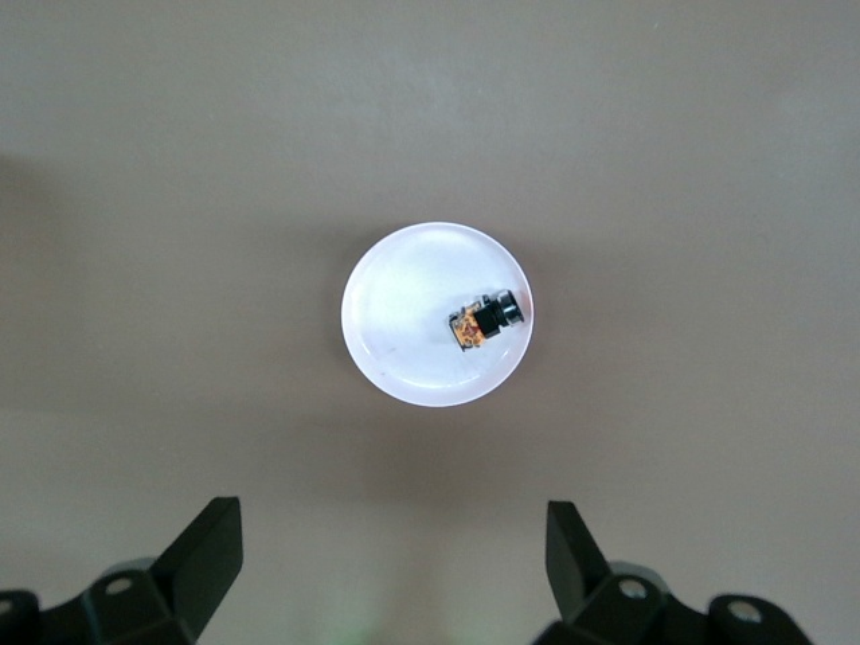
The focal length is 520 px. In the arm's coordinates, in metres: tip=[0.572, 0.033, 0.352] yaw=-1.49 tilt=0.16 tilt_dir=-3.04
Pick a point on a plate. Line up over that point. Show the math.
Plate: at (405, 324)
Going straight down, the gripper lands at: (417, 286)
Error right in the image: about -0.013 m
Error up in the image: about -0.038 m
Image right, in the arm's axes = (cos(yaw), sin(yaw)) = (cos(-1.49), sin(-1.49)) = (0.081, -0.997)
Image up, in the arm's axes = (-sin(yaw), cos(yaw)) = (0.997, 0.081)
Move = error right * image right + error up * image up = -0.013 * (0.081, -0.997) + (-0.038) * (0.997, 0.081) = (-0.039, 0.010) m
Goal = tip + move = (0.572, 0.033) + (-0.039, 0.010) = (0.533, 0.043) m
Distance to move = sqrt((-0.039)^2 + 0.010^2) = 0.040 m
Lined up already (within 0.02 m)? 0.040 >= 0.02, so no
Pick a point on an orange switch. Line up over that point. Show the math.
Orange switch: at (483, 321)
Going straight down, the gripper lands at: (417, 286)
Error right in the image: about 0.061 m
Error up in the image: about -0.029 m
Image right, in the arm's axes = (cos(yaw), sin(yaw)) = (cos(-1.49), sin(-1.49)) = (0.081, -0.997)
Image up, in the arm's axes = (-sin(yaw), cos(yaw)) = (0.997, 0.081)
Move = error right * image right + error up * image up = 0.061 * (0.081, -0.997) + (-0.029) * (0.997, 0.081) = (-0.024, -0.063) m
Goal = tip + move = (0.572, 0.033) + (-0.024, -0.063) = (0.548, -0.030) m
Distance to move = sqrt((-0.024)^2 + (-0.063)^2) = 0.067 m
Lined up already (within 0.02 m)? 0.067 >= 0.02, so no
